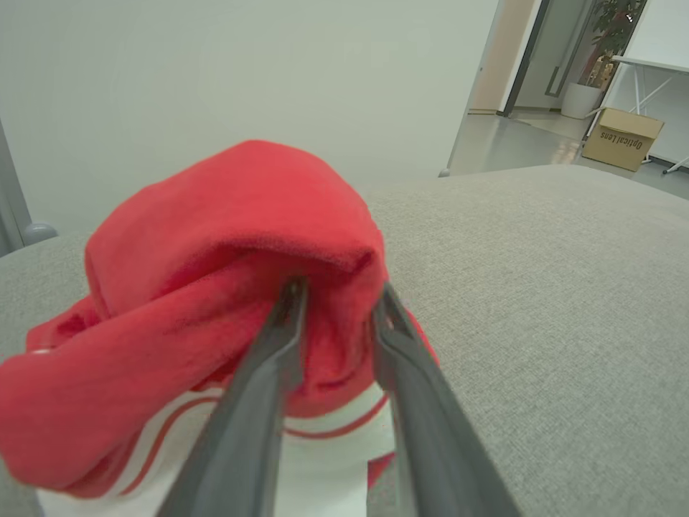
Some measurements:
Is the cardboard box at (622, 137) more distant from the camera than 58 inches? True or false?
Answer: True
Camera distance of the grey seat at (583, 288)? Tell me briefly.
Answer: Estimated at 12.0 inches.
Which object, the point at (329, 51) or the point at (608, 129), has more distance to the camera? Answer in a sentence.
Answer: The point at (608, 129) is further away.
